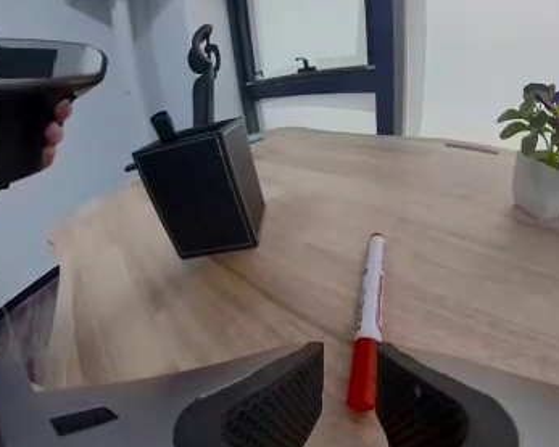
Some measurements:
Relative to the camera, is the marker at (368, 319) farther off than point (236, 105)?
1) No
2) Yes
1)
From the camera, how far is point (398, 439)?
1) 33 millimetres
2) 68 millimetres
2)
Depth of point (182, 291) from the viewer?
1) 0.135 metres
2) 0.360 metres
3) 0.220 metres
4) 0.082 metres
3)
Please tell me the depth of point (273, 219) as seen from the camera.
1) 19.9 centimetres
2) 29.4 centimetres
2)
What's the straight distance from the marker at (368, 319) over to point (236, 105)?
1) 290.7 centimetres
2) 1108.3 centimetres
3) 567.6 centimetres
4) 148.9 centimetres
4)
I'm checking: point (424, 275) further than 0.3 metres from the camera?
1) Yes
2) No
2)
